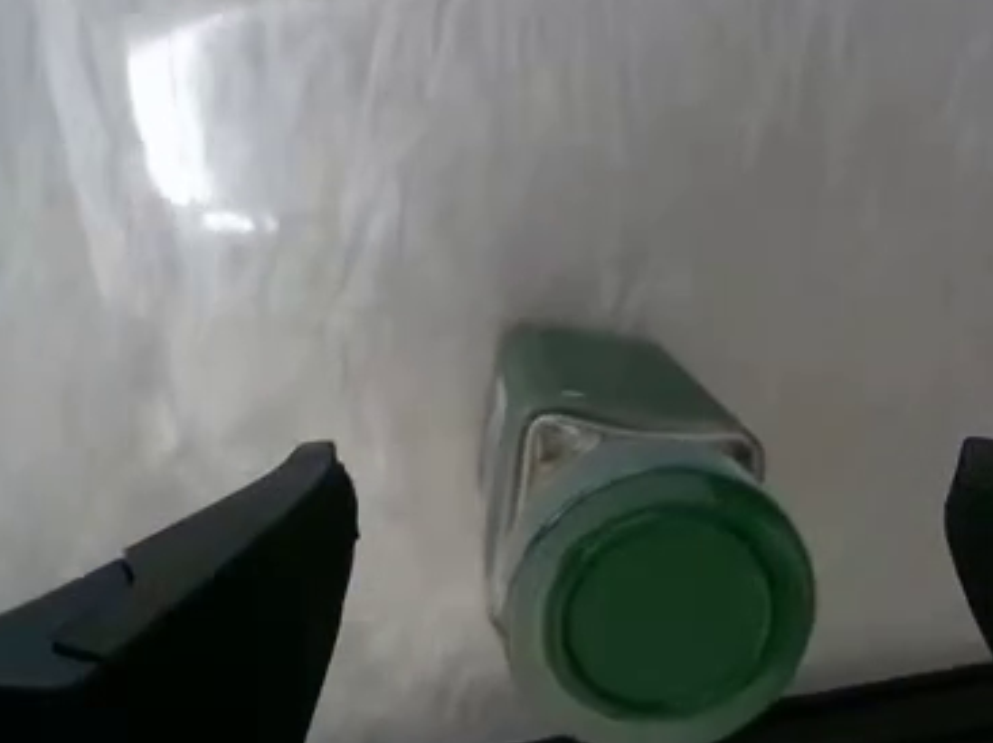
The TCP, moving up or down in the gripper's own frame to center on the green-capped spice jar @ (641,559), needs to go 2.5 cm down.
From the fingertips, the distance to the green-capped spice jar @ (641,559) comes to 3.2 cm.
